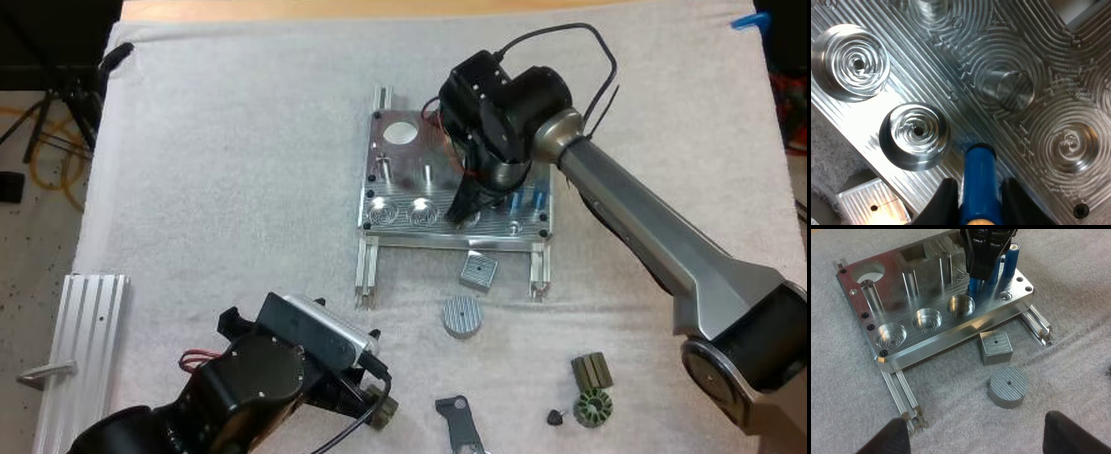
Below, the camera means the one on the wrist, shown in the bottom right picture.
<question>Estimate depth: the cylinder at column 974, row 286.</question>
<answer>40.2 centimeters</answer>
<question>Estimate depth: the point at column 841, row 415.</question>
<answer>37.1 centimeters</answer>
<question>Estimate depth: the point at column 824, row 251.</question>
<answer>53.2 centimeters</answer>
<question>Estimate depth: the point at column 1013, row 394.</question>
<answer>35.9 centimeters</answer>
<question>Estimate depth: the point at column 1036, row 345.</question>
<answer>43.1 centimeters</answer>
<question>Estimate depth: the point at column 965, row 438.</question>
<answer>35.7 centimeters</answer>
